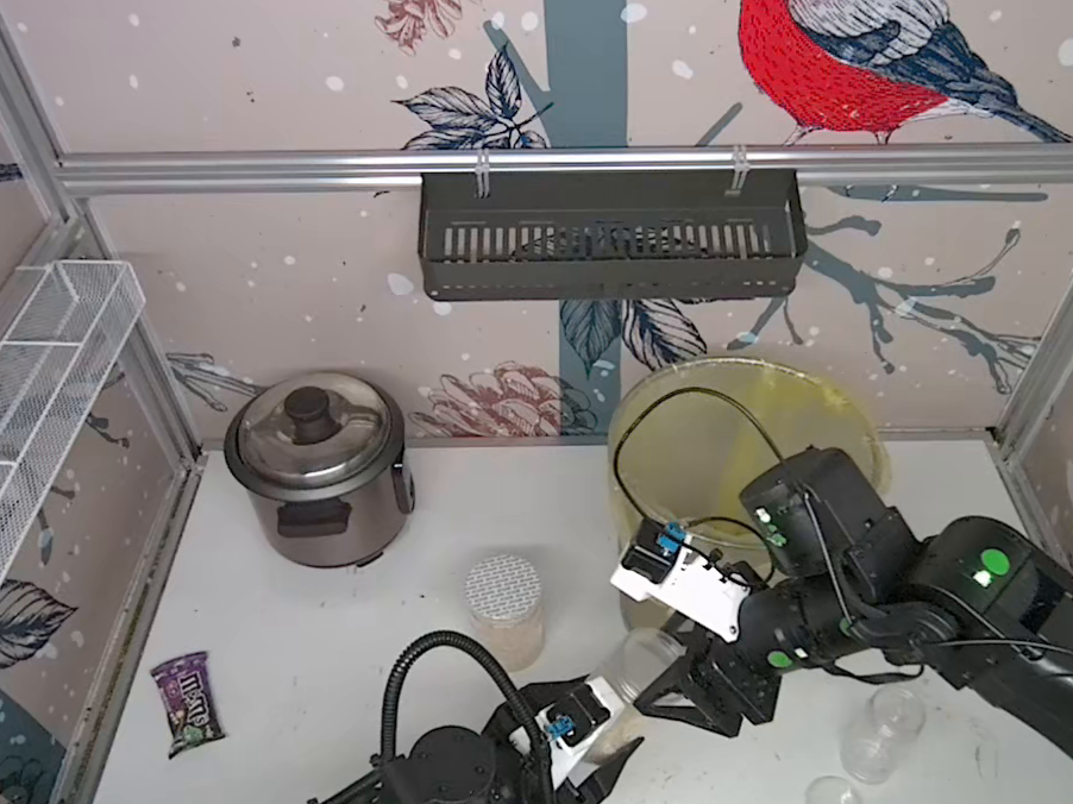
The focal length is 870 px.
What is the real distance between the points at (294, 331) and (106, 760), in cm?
57.5
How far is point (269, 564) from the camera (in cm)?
109.6
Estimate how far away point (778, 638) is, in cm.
55.3
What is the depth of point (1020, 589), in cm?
45.6
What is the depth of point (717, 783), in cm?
91.5
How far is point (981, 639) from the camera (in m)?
0.440
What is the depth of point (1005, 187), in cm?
99.4
